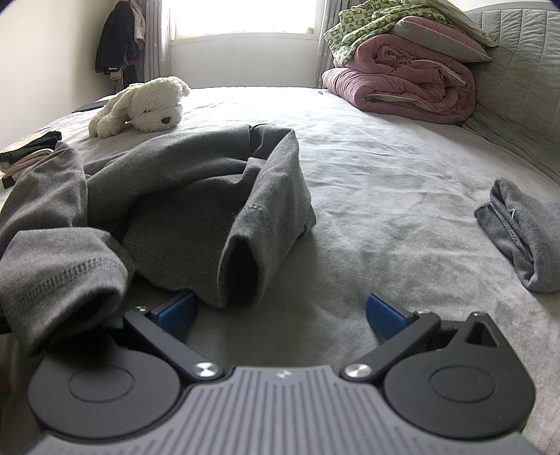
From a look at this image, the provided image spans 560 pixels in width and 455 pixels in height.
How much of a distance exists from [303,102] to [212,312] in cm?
82.9

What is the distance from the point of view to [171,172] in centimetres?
15.8

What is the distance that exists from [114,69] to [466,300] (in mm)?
2728

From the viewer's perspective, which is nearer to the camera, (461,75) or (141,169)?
(141,169)

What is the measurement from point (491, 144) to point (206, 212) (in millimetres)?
837

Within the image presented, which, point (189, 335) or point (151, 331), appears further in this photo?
point (189, 335)

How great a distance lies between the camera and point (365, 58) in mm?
710

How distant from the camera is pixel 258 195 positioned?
0.108 m

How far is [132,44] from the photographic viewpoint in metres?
1.599

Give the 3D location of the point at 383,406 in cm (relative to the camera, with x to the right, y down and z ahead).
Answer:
(2.2, 3.7, 4.4)

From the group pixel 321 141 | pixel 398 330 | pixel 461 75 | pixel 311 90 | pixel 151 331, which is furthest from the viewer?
pixel 311 90

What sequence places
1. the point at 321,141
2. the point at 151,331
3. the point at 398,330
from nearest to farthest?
the point at 151,331, the point at 398,330, the point at 321,141

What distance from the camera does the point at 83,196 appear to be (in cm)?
12.2

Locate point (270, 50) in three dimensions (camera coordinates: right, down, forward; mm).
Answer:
(-110, -1662, 1970)

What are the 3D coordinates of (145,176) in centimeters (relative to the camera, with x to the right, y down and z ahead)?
(-8.7, -3.5, 14.7)

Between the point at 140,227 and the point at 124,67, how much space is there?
260.2cm

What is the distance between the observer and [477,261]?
17.4cm

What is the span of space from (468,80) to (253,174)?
101.8cm

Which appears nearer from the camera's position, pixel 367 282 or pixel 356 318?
pixel 356 318

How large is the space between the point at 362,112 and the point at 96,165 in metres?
0.732

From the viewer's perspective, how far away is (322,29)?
1716 mm

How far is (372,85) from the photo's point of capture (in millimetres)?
724

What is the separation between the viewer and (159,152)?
156mm
